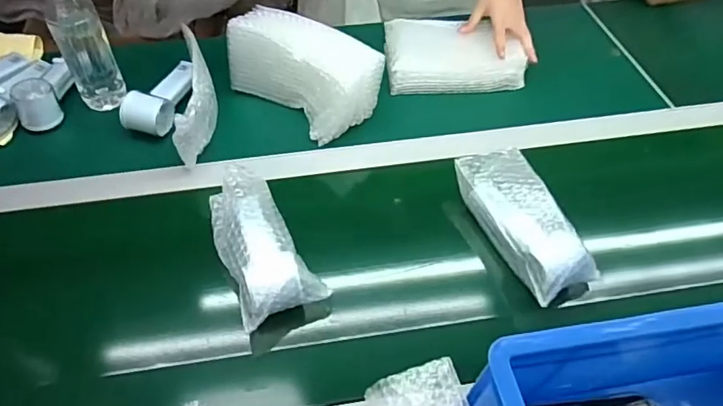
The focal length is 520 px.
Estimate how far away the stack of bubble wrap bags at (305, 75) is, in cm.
74.8
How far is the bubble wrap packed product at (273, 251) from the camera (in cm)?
60.9
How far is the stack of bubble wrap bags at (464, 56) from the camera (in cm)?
82.9
